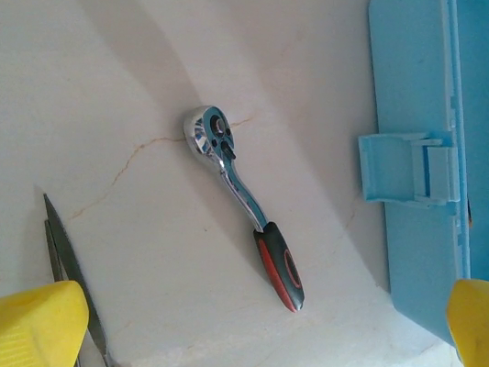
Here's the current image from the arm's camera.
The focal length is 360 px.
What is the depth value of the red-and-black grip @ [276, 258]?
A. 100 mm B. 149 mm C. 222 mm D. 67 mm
C

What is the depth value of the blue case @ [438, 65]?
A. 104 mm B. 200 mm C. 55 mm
B

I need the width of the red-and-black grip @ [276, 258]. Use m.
0.018 m

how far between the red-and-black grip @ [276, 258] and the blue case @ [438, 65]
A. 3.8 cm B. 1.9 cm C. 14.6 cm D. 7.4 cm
C

